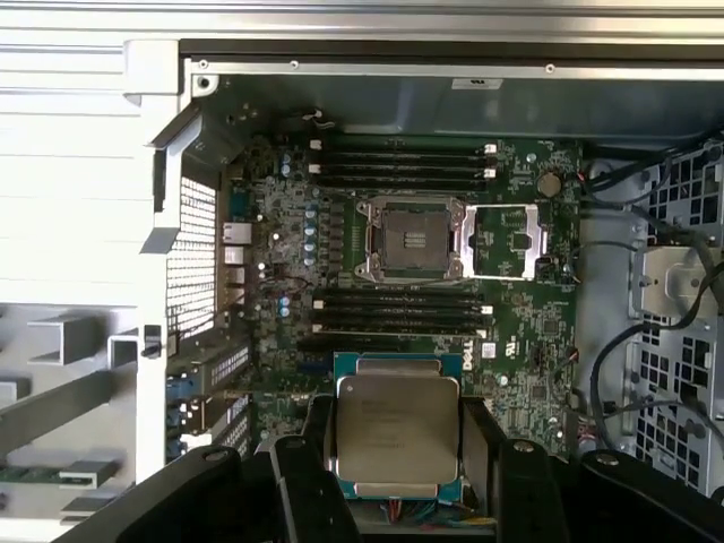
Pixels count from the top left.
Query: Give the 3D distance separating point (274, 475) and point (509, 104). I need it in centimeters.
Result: 28.6 cm
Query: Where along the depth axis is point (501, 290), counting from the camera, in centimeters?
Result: 39.3 cm
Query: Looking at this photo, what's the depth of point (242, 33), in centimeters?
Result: 24.2 cm
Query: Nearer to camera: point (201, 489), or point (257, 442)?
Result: point (201, 489)
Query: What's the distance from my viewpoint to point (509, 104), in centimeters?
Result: 30.4 cm
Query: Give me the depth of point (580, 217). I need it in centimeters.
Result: 40.4 cm
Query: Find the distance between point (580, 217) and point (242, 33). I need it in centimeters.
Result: 31.9 cm
